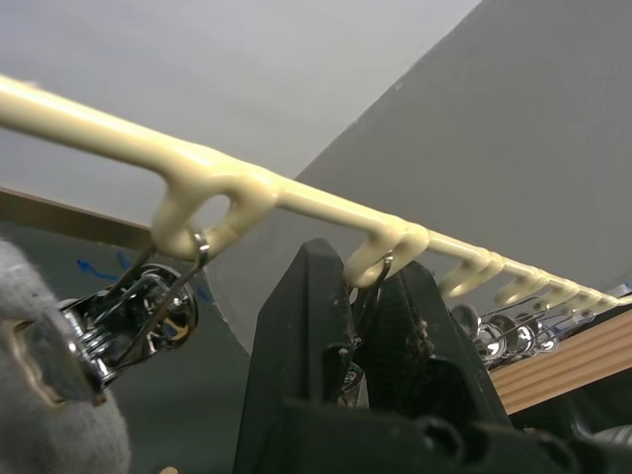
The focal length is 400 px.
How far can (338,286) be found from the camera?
74 mm

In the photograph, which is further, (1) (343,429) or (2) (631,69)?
(2) (631,69)

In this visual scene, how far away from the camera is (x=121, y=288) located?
3.40 inches

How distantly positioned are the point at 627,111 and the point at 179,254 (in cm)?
64.7

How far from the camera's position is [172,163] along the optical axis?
0.06 m

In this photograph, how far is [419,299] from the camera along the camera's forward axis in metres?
0.07

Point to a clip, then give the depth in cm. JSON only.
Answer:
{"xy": [371, 297], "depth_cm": 7.9}

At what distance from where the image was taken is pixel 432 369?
63mm

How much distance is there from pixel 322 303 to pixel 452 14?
0.95 metres

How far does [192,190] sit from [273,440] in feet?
0.12

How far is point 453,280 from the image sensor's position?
0.12 m

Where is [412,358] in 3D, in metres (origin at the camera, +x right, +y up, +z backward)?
(0.016, -0.020, -0.066)

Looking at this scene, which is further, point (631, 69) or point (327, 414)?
point (631, 69)

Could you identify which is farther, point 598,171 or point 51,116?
point 598,171

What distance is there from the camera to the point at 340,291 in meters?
0.07

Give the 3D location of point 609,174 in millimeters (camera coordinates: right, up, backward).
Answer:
(393, 84, -520)

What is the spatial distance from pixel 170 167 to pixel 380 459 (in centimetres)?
4.9

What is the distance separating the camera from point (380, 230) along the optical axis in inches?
2.98
